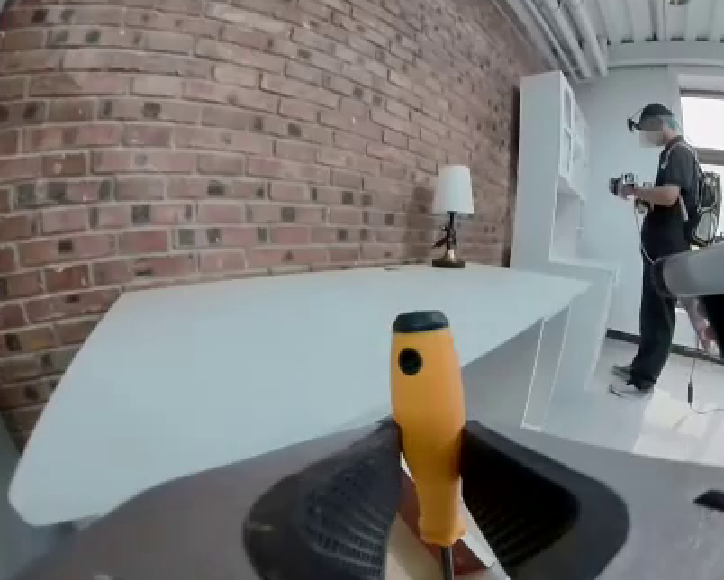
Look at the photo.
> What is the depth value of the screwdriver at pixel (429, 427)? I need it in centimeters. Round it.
9cm
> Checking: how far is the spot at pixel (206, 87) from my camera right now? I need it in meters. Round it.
0.57m
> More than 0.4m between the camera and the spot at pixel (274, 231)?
yes
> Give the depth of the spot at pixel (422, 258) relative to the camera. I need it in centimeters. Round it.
113cm
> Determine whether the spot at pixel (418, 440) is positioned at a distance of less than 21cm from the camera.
yes
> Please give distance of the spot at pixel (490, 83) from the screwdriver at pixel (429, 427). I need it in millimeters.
1781mm
